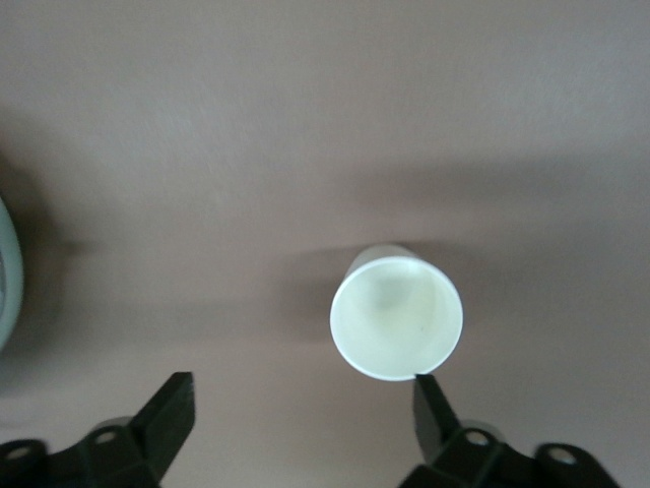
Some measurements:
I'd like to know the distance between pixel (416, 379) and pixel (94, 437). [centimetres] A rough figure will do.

10

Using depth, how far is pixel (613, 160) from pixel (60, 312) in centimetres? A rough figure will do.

45

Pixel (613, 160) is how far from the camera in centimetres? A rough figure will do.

28

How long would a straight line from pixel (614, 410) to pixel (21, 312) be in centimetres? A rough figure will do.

51

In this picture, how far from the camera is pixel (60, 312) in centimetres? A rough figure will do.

33

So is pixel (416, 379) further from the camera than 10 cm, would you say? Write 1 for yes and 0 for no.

1

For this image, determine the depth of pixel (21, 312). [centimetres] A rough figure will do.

33

